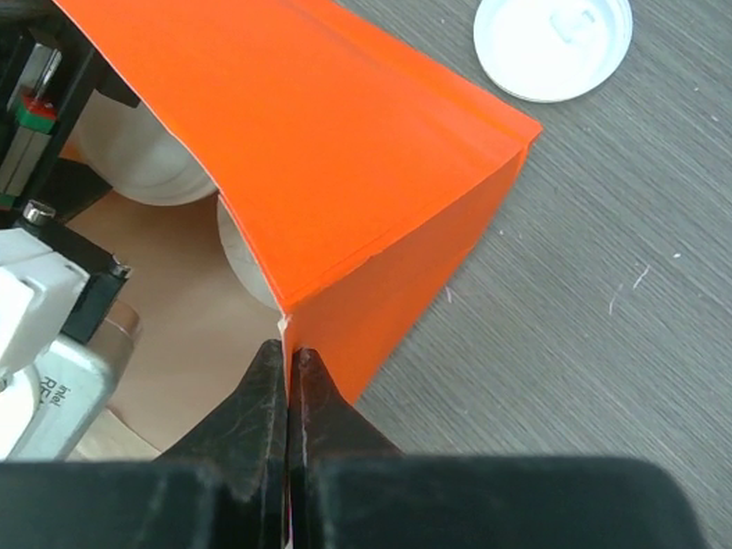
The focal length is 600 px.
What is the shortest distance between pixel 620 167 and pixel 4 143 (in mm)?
353

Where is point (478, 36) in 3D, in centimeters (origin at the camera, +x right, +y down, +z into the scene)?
(7.0, -15.0, 39.1)

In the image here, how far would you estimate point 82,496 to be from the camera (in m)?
0.03

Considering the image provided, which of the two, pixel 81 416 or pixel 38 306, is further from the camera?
pixel 81 416

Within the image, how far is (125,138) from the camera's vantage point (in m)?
0.26

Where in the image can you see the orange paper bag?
(332, 150)

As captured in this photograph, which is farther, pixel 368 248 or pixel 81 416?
pixel 368 248

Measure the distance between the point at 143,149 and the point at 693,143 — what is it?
328mm

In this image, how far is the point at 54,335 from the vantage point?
0.327 feet

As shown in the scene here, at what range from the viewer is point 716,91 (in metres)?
0.40

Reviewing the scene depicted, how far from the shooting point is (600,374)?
1.203ft

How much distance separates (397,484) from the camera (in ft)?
0.11

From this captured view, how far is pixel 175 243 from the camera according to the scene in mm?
303

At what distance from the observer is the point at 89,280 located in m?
0.11

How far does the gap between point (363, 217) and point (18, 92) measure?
85mm

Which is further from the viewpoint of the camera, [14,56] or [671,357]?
[671,357]

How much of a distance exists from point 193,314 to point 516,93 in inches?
9.61

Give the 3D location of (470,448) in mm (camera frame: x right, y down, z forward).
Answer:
(60, 102, 359)
